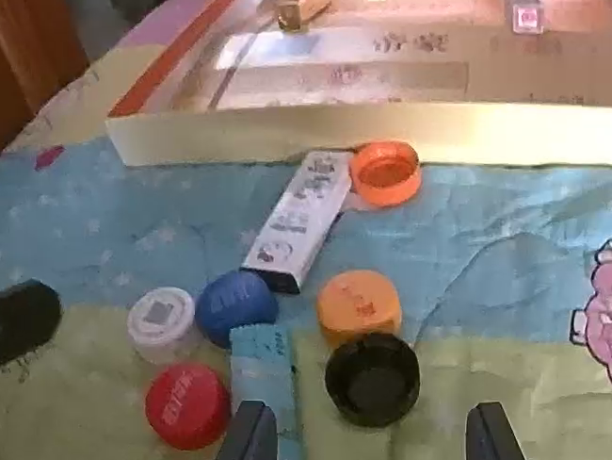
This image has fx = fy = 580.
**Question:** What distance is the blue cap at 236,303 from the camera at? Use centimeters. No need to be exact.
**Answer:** It's 21 cm away.

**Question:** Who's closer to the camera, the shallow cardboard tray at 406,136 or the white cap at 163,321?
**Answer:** It's the white cap.

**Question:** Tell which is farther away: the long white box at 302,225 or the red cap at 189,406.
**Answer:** The long white box is deeper.

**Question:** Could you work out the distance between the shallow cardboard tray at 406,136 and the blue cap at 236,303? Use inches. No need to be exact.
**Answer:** 4 in or so.

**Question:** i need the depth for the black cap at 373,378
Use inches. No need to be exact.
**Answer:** That's 7 in.

